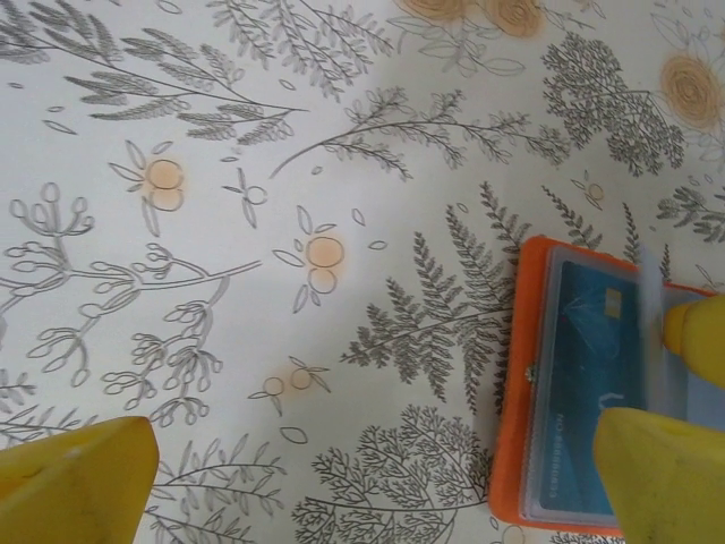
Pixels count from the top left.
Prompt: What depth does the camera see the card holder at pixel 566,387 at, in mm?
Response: I'd estimate 157 millimetres.

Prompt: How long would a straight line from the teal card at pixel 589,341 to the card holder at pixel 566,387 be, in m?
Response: approx 0.020 metres

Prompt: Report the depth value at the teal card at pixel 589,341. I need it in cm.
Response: The teal card at pixel 589,341 sits about 16.3 centimetres away.

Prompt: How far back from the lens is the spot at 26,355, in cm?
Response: Approximately 12.4 centimetres.

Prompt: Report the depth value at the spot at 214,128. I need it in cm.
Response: That's 15.0 centimetres.

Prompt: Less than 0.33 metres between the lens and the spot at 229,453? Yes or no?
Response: Yes

